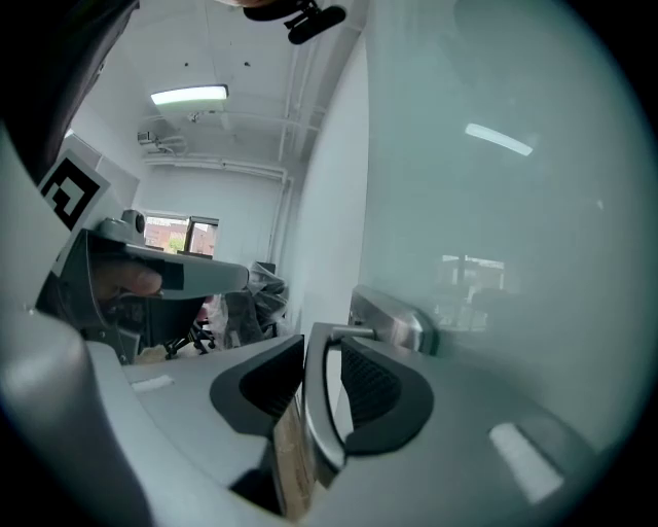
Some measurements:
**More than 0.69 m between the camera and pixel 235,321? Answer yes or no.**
Yes.

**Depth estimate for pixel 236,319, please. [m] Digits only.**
1.21

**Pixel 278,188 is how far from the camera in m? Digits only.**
3.18

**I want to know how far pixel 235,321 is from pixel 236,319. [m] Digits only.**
0.02

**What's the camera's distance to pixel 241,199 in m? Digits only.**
2.96

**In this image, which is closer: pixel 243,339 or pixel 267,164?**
pixel 243,339

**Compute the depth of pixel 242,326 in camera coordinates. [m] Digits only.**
1.23

